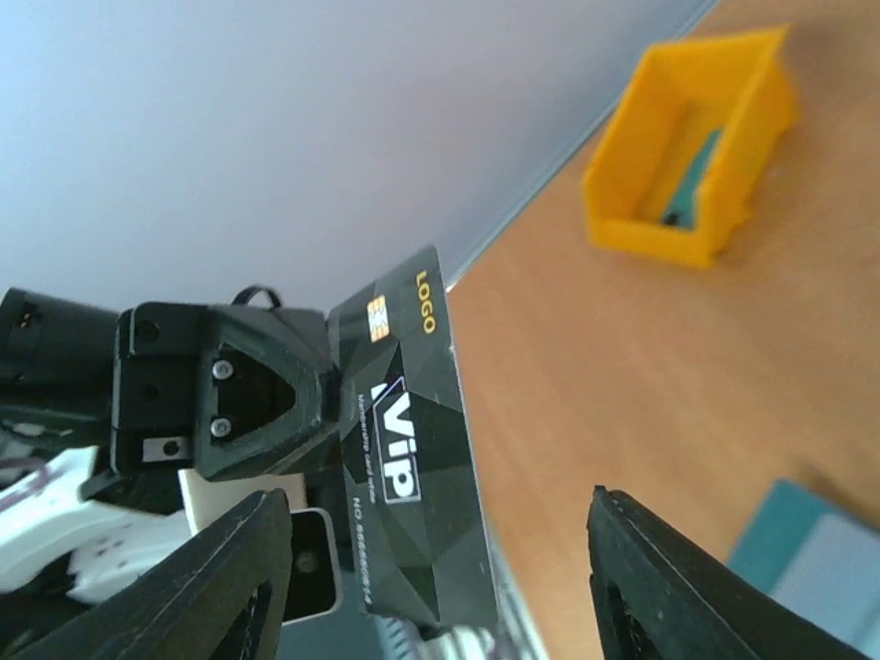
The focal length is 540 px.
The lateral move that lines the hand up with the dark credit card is 4mm left.
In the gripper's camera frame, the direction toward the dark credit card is down.
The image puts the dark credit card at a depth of 126mm.
